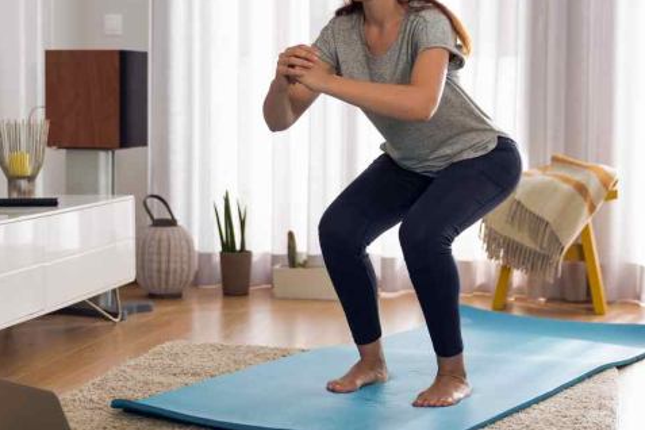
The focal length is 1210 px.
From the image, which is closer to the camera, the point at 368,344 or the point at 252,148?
the point at 368,344

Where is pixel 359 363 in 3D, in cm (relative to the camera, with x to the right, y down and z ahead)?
(10, 39, 322)

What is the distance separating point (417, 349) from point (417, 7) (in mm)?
1187

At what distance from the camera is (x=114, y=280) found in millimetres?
4417

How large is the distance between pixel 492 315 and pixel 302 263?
1.06 meters

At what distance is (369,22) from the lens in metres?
3.13

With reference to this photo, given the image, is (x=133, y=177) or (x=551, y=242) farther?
(x=133, y=177)

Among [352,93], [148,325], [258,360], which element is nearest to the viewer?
[352,93]

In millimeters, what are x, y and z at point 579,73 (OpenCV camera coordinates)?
(1085, -597, 5169)

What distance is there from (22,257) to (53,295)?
0.27 m

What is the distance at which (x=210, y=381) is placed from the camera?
325 centimetres

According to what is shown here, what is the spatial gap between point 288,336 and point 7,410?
1899 mm

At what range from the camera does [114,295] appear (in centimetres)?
459

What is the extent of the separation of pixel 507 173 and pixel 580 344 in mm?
1059

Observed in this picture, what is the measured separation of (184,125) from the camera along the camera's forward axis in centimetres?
557

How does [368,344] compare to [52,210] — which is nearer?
[368,344]

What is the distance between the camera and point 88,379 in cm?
349

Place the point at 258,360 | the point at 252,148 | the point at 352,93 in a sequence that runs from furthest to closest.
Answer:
the point at 252,148
the point at 258,360
the point at 352,93

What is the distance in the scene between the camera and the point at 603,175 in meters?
4.72

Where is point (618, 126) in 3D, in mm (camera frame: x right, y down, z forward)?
(1245, -372, 5145)

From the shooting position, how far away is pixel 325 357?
360cm

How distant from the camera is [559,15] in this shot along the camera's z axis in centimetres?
516

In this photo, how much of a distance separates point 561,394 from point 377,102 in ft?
3.19
